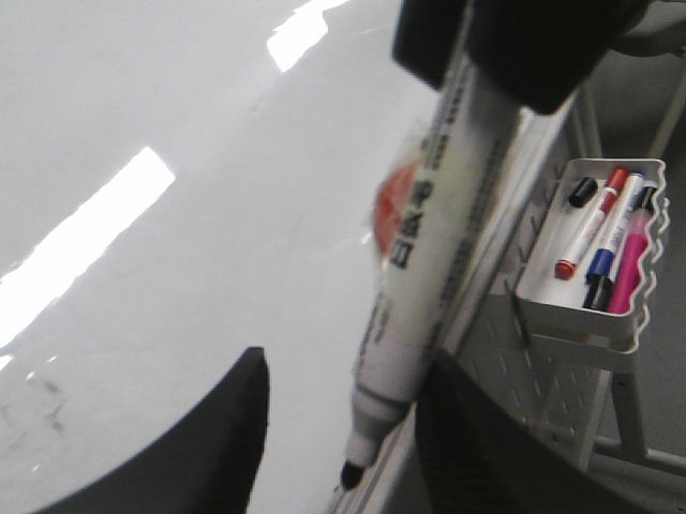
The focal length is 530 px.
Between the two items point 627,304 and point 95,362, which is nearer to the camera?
point 95,362

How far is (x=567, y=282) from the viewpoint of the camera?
1.523 ft

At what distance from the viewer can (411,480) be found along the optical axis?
0.205 metres

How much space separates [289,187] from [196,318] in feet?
0.269

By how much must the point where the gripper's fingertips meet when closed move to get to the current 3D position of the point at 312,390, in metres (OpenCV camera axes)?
(-0.012, 0.030, 0.099)

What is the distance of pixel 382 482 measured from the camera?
0.658 feet

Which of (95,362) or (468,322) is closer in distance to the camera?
(95,362)

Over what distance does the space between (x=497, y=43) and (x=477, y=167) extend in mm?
22

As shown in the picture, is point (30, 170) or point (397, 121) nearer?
point (30, 170)

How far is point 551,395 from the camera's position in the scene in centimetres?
54.8

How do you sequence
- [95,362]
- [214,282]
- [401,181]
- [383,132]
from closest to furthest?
[401,181], [95,362], [214,282], [383,132]

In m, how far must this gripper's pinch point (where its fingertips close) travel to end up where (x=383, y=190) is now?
0.047

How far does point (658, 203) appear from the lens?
489mm

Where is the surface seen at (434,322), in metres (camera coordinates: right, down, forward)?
(0.018, 0.017, 0.106)

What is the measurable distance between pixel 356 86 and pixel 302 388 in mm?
185

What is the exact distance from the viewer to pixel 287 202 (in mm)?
259

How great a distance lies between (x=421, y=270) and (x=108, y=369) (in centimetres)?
14.6

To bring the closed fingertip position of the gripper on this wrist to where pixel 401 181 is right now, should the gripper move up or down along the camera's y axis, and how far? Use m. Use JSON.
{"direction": "up", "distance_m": 0.045}

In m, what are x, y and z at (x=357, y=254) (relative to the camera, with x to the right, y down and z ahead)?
(0.007, 0.009, 0.256)

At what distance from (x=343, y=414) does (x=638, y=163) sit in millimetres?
461

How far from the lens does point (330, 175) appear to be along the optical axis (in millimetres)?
276

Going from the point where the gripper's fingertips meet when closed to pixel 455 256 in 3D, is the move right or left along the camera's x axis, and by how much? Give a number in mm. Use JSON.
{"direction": "right", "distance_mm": 22}

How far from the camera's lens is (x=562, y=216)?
0.524 meters

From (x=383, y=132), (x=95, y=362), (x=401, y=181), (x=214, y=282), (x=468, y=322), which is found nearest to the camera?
(x=401, y=181)

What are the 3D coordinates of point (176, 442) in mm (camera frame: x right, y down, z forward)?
(-24, 30, 76)

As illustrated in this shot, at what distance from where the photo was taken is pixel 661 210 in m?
0.494
